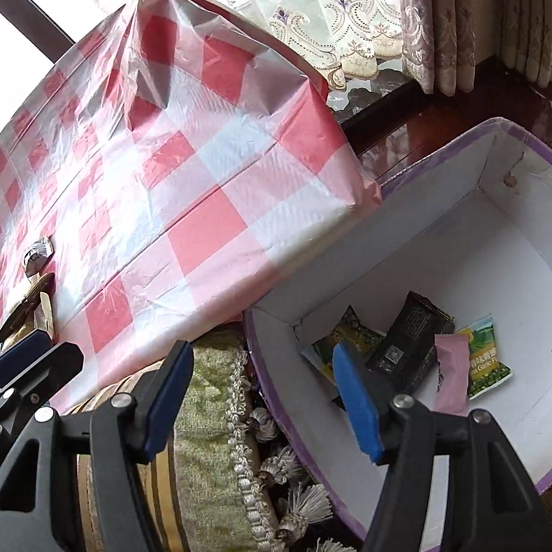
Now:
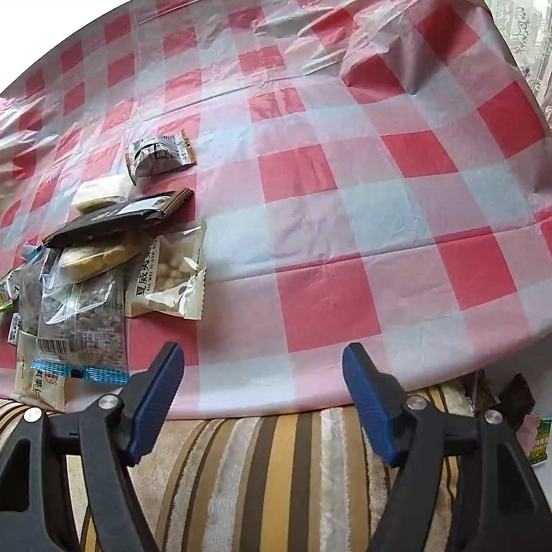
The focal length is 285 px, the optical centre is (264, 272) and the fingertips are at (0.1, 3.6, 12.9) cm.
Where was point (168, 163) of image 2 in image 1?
[41, 259]
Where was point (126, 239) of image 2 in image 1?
[26, 319]
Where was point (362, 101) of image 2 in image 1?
[138, 139]
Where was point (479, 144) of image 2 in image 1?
[215, 111]
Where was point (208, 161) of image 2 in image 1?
[59, 247]
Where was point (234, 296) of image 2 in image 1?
[70, 332]
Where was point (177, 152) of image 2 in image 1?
[45, 249]
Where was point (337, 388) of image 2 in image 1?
[112, 368]
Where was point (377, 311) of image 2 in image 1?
[130, 306]
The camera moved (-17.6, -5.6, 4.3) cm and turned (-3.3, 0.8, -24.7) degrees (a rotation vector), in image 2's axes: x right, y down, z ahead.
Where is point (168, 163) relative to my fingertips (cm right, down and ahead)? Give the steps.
Match in image 1: (41, 259)
Lens distortion: too large to triangulate
Estimated depth ~ 24.3 cm
Right of the camera ~ -9.1 cm
Down from the camera ~ -10.3 cm
From the fingertips = (right, down, depth) - fingertips = (-9.1, -10.3, 24.3) - (0.1, 3.6, 12.9) = (-9.2, -13.9, 11.4) cm
Would closing now pinch that exact spot? no
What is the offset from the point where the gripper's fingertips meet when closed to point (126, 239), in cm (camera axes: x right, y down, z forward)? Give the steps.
Match in image 1: (26, 319)
Lens distortion: too large to triangulate
Estimated depth ~ 19.6 cm
Right of the camera ~ -10.4 cm
Down from the camera ~ -2.5 cm
From the fingertips = (right, down, depth) - fingertips = (-10.4, -2.5, 19.6) - (0.1, 3.6, 12.9) = (-10.5, -6.1, 6.7) cm
Would closing now pinch that exact spot? no
